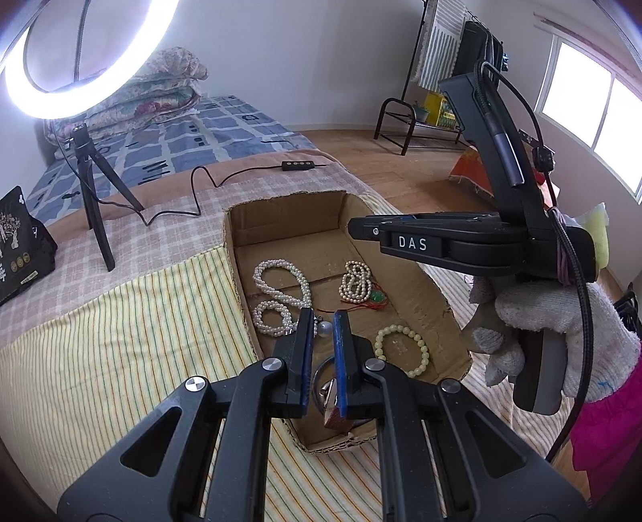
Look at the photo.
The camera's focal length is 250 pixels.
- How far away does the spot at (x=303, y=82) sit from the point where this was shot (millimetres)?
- 1394 mm
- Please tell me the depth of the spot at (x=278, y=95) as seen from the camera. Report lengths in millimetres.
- 1381 mm
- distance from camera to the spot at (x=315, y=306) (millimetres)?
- 258 mm
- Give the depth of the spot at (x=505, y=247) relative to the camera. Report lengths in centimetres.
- 7.7 cm
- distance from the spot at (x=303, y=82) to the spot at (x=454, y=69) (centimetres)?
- 126.3 cm
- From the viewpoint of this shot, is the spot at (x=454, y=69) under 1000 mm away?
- no
